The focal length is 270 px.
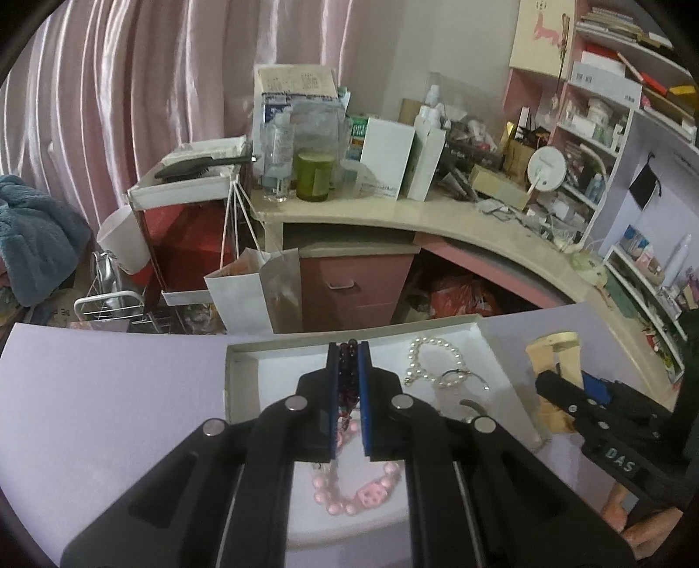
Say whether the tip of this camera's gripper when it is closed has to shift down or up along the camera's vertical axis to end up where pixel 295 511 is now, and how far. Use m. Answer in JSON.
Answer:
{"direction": "down", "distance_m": 0.144}

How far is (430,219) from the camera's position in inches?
23.42

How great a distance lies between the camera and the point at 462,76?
700 millimetres

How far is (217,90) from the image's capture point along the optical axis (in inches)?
20.91

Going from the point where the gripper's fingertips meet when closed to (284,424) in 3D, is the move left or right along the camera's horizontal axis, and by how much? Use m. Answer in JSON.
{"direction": "left", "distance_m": 0.018}

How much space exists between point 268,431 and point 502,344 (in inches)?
13.68

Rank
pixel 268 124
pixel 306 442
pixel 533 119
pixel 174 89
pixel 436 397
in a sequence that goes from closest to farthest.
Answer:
pixel 306 442
pixel 436 397
pixel 268 124
pixel 174 89
pixel 533 119

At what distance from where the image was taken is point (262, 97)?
18.35 inches

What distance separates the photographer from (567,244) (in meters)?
0.639

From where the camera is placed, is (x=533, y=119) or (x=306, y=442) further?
(x=533, y=119)

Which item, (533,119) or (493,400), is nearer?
(493,400)

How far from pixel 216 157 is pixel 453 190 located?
25.99 inches

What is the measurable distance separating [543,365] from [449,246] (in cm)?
51.0

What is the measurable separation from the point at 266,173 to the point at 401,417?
1.731 ft

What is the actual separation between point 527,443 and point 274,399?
277mm

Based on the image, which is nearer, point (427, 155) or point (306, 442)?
point (306, 442)

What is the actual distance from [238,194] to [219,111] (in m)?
0.415

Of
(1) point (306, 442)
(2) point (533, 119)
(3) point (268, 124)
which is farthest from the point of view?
(2) point (533, 119)

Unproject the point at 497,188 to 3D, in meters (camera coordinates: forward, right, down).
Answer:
(0.737, 0.484, -0.314)

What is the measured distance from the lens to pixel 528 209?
747 millimetres

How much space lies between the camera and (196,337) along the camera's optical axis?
261 mm

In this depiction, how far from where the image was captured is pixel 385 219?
1.822 feet

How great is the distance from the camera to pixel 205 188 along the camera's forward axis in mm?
389

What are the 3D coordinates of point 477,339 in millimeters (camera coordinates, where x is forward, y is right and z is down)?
(311, 165, 69)

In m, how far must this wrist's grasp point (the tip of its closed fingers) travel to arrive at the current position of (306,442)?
0.066

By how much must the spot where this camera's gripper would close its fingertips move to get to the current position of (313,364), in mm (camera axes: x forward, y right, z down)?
(131, -35, 45)

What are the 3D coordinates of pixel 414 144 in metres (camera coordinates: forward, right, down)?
(0.590, 0.164, -0.352)
